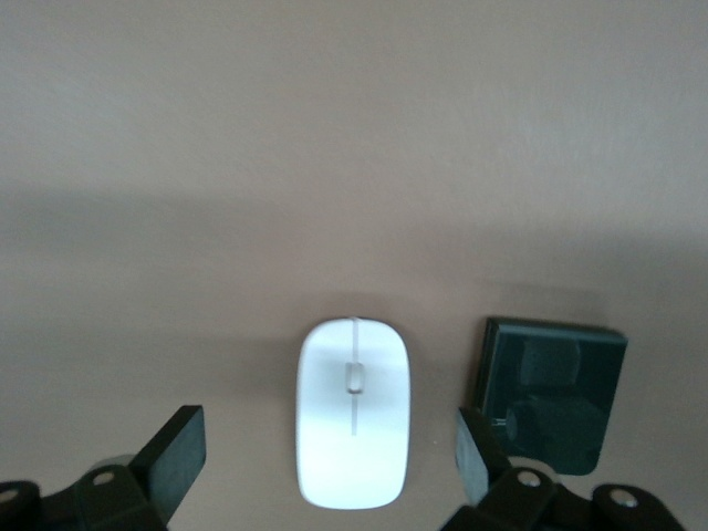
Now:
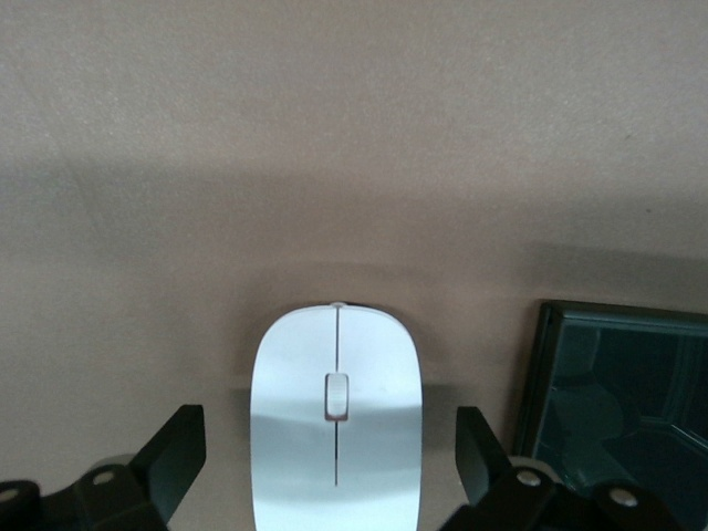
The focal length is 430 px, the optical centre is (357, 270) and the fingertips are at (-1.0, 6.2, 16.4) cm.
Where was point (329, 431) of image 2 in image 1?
[349, 401]
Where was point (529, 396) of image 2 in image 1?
[479, 384]
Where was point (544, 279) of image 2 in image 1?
[489, 301]
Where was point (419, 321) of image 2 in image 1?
[407, 330]
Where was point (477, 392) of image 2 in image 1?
[444, 380]
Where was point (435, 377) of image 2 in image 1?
[417, 369]
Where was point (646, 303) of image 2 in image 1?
[555, 319]
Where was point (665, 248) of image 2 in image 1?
[568, 283]
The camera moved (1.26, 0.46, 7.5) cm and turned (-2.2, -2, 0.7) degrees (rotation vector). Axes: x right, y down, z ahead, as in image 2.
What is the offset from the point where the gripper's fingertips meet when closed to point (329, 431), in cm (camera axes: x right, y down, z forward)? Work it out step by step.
In image 1: (349, 401)
Lens distortion: small
Without the rotation = (349, 401) rotated by (2.2, 2, -0.7) degrees = (366, 383)
Parallax in y = 383 − 431 = -48 px
Pixels from centre = 383 − 270 = 113 px
Depth = (focal length × move down − pixels from centre × move ahead) / parallax = (430 × 0.46 − 113 × 7.5) / (-48) = (197.8 − 847.5) / (-48) = -649.7 / (-48) = 13.5 cm
Right of the camera = (x − centre x) × depth / focal length = (329 − 357) × 13.5 / 430 = -0.9 cm
Down from the camera = (y − centre y) × depth / focal length = (431 − 270) × 13.5 / 430 = 5.1 cm
Offset = (right, down, depth) − fingertips = (-0.9, 5.1, 13.5) − (-1.0, 6.2, 16.4) = (0.1, -1.1, -2.9) cm
Would closing now pinch that exact spot? maybe
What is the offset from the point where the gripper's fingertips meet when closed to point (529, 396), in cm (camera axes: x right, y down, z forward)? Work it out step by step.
In image 1: (479, 384)
Lens distortion: small
Without the rotation = (479, 384) rotated by (2.2, 2, -0.7) degrees = (495, 366)
Parallax in x = 495 − 529 = -34 px
Pixels from centre = 495 − 357 = 138 px
Depth = (focal length × move right − pixels from centre × move ahead) / parallax = (430 × 1.26 − 138 × 7.5) / (-34) = (541.8 − 1035) / (-34) = -493.2 / (-34) = 14.5 cm
Right of the camera = (x − centre x) × depth / focal length = (529 − 357) × 14.5 / 430 = 5.8 cm
Down from the camera = (y − centre y) × depth / focal length = (396 − 270) × 14.5 / 430 = 4.2 cm
Offset = (right, down, depth) − fingertips = (5.8, 4.2, 14.5) − (-1.0, 6.2, 16.4) = (6.8, -2.0, -1.9) cm
Would closing now pinch that exact spot? no
